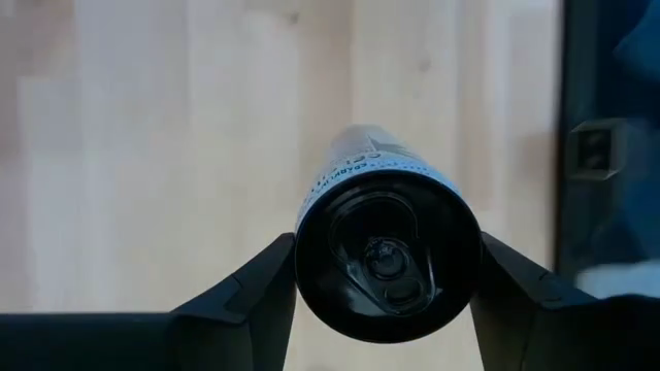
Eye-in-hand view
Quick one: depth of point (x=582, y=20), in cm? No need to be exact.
~30 centimetres

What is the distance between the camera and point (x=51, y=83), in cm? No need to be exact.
~28 centimetres

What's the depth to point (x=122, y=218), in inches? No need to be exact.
~11 inches

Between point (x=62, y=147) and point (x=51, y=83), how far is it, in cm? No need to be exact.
~5 centimetres

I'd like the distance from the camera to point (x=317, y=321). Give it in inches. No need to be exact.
~12 inches

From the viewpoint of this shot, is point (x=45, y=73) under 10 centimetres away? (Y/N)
N

